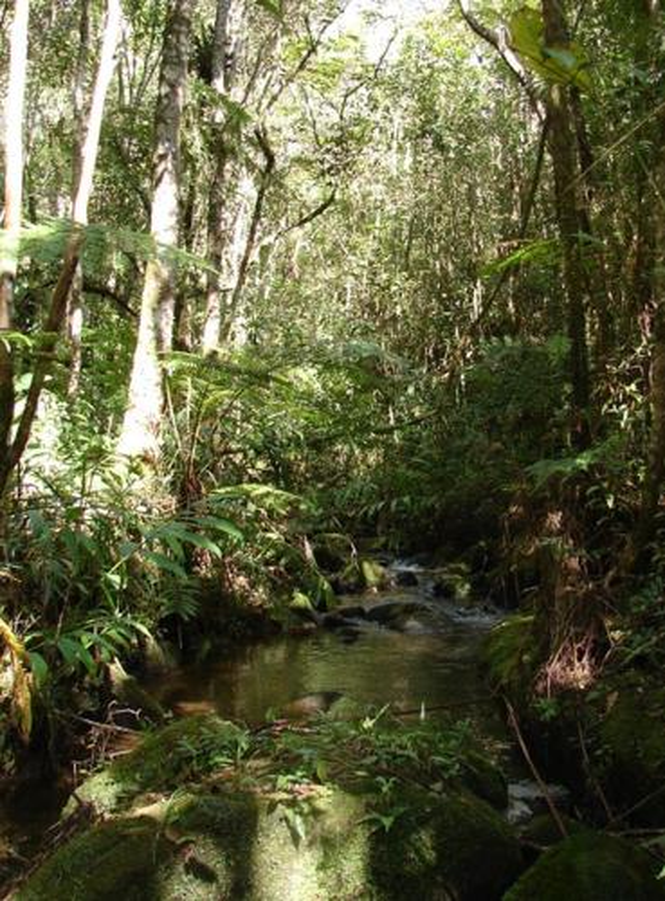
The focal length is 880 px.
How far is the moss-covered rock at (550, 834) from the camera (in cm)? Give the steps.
Edges: (525, 843), (573, 818)
True size ≈ 23.7 cm
Size in the image = √((573 − 525)² + (843 − 818)²) = 54 px
Depth = focal length × true size / size in the image = 880 × 23.7 / 54 = 386.2 cm
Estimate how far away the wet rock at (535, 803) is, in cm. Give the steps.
Edges: (508, 800), (567, 800)
True size ≈ 30.7 cm
Size in the image = 567 − 508 = 59 px
Depth = focal length × true size / size in the image = 880 × 30.7 / 59 = 457.9 cm
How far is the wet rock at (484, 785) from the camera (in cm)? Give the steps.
Edges: (460, 763), (508, 795)
True size ≈ 26.7 cm
Size in the image = √((508 − 460)² + (795 − 763)²) = 58 px
Depth = focal length × true size / size in the image = 880 × 26.7 / 58 = 405.1 cm
